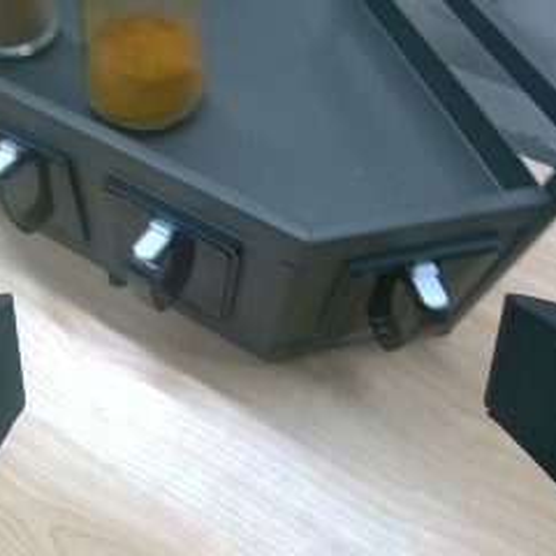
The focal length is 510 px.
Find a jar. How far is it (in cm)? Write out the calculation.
Pixel: (144, 75)
Endpoints: (86, 64), (200, 64)
Span in pixels = 200 − 86 = 114 px
Actual span ≈ 5.5 cm
Distance = focal length × actual span ÷ span in pixels = 510 × 5.5 ÷ 114 = 24.6 cm
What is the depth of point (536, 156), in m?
1.347
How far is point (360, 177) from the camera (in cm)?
25.3
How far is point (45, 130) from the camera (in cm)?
25.5
